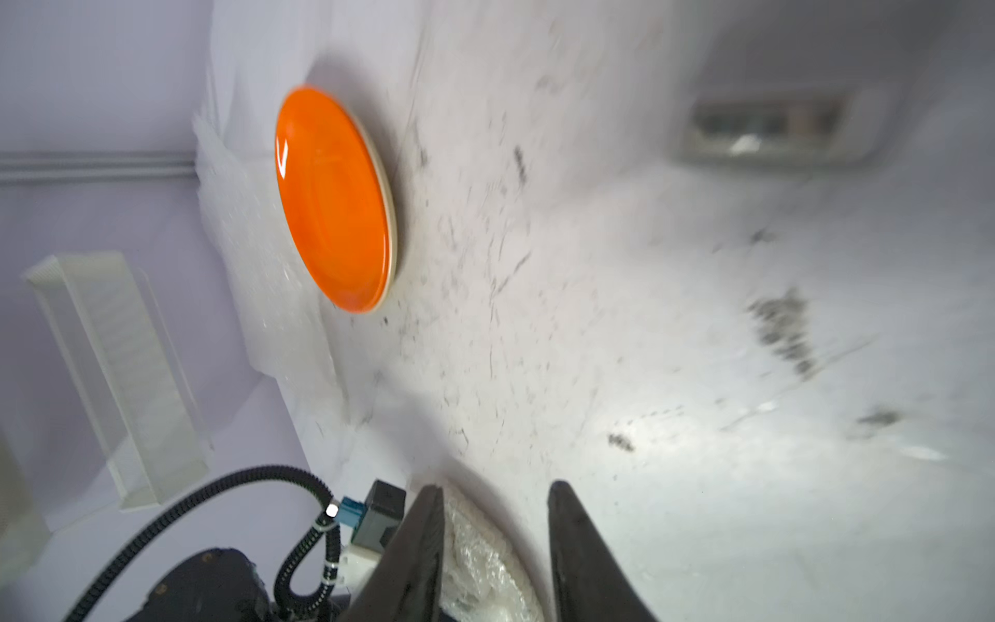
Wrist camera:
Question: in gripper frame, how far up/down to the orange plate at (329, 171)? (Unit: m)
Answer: Up 0.056 m

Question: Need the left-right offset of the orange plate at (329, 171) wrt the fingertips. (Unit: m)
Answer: Left 0.124 m

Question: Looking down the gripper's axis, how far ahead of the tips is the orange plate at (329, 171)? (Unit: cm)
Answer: 21.5 cm

